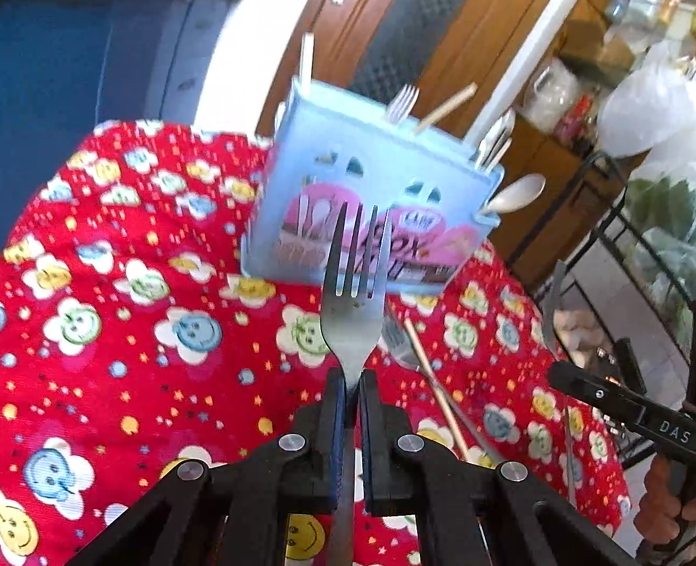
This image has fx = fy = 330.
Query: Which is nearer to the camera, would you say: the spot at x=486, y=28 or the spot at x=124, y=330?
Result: The spot at x=124, y=330.
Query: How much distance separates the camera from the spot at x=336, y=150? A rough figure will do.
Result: 7 in from the camera.
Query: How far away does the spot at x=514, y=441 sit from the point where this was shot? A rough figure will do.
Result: Roughly 9 in from the viewpoint.
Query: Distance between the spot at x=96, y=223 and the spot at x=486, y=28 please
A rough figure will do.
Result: ~59 in
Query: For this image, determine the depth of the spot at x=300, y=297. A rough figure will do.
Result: 9 in, roughly.
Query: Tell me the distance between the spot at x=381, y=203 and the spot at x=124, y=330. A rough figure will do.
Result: roughly 7 in
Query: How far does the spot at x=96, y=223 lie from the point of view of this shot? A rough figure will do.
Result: Around 8 in.
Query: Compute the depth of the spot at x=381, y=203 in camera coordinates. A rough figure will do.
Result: Looks like 8 in.
